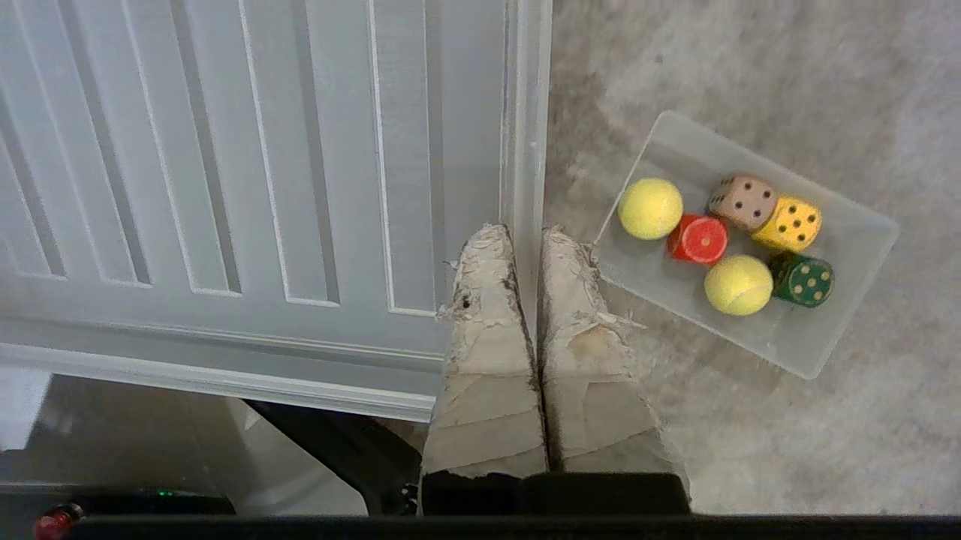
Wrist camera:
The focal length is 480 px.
**Relative to the green die near [802, 272], is steering to the left a move toward or away from it?**
away from

**With the camera held level facing north, which way from centre lies the yellow die near [789, 231], east or west?**
east

